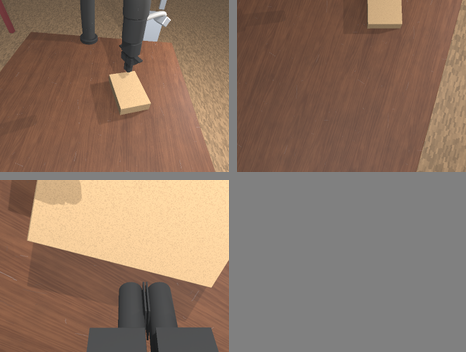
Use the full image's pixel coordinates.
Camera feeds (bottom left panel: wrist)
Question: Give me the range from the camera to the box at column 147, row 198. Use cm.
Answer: About 21.9cm.

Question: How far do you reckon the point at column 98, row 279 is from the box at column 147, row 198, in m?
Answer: 0.115m or so.

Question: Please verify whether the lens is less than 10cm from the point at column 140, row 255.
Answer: No.

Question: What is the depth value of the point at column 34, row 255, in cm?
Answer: Depth: 29.0cm.

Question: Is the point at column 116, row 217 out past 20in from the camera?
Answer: No.

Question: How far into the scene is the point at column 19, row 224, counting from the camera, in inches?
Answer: Looks like 10.7in.

